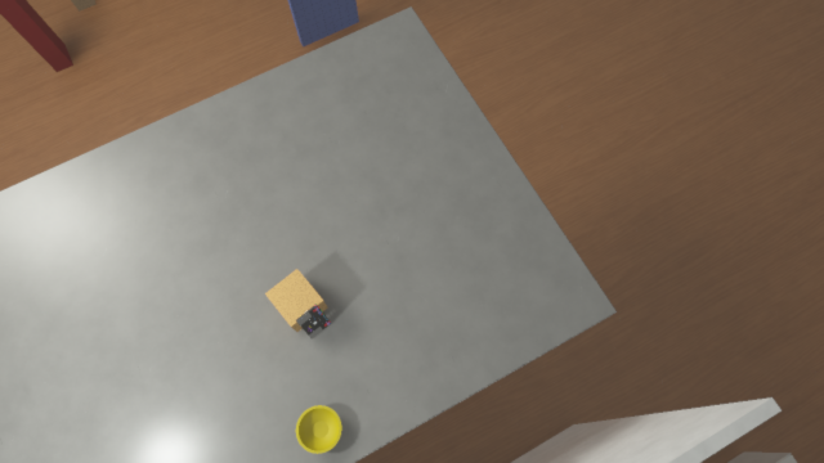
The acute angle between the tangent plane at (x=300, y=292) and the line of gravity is 90 degrees.
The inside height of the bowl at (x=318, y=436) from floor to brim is 2.3 centimetres.
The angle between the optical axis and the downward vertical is 20 degrees.
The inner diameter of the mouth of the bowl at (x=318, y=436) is 7.3 centimetres.
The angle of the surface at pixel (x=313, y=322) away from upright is 22 degrees.
